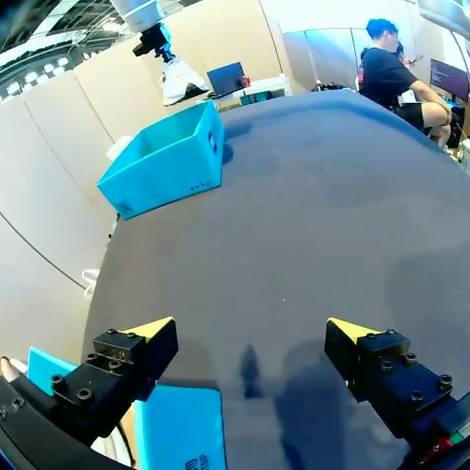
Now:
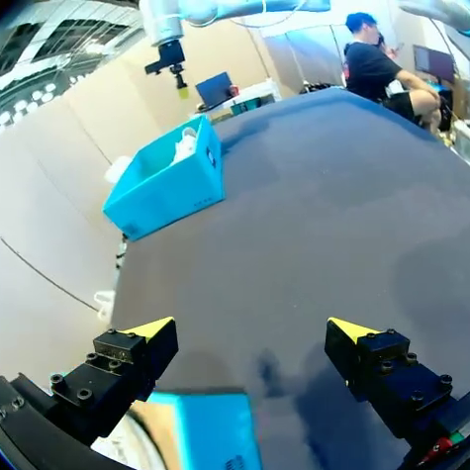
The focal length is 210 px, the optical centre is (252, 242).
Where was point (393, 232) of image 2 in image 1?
[391, 238]
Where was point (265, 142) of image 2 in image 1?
[270, 135]
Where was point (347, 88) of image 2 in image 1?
[360, 92]
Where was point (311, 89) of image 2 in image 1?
[323, 88]
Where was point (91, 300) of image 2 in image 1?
[80, 278]
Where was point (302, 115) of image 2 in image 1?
[311, 112]
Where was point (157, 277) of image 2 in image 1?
[144, 259]
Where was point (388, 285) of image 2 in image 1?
[381, 293]
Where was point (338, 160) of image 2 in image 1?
[343, 160]
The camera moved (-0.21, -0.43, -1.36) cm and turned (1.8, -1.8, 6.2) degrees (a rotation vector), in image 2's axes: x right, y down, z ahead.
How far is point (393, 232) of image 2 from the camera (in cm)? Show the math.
In image 1: (391, 238)
Lens distortion: too large to triangulate
Depth ≈ 28.8 cm
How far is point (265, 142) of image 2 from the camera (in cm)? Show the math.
In image 1: (270, 135)
Lens distortion: too large to triangulate
Depth ≈ 60.6 cm
